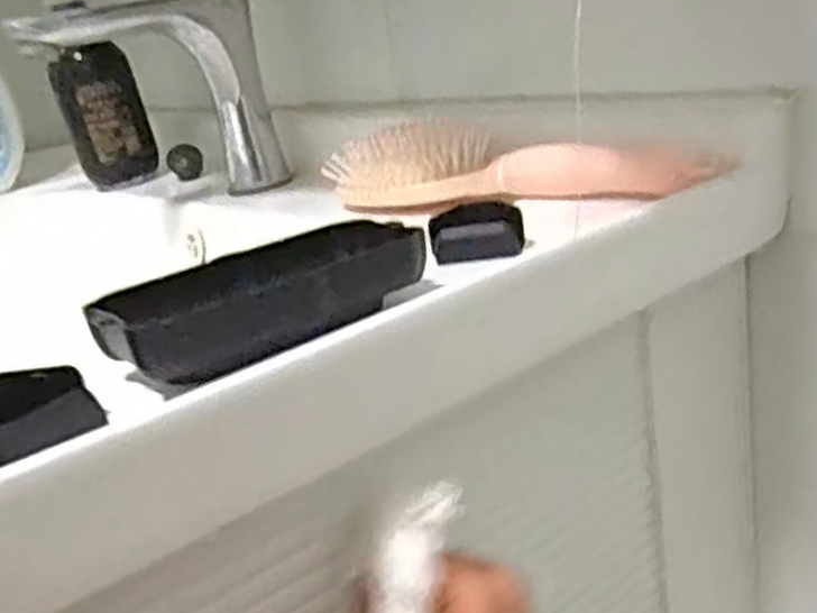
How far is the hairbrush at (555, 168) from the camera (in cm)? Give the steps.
Edges: (329, 179), (733, 161)
True size parallel to the image plane ≈ 21.1 cm
Size in the image = sqrt((733 - 329)^2 + (179 - 161)^2) = 404 px
Focal length ≈ 890 px
Distance = focal length * true size / size in the image = 890 * 21.1 / 404 = 46.5 cm
